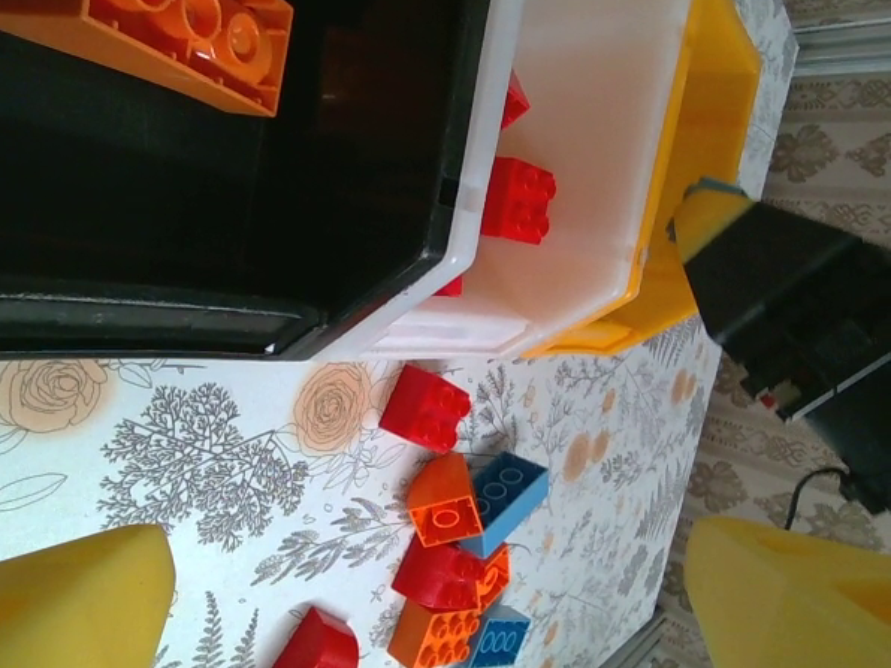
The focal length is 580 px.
Which horizontal direction does the yellow bin at column 719, row 63 take toward the orange lego at column 440, row 498 in this image, right or left?
=> left
in the photo, does the yellow bin at column 719, row 63 have to go down or up to get to the orange lego at column 440, row 498?
=> down
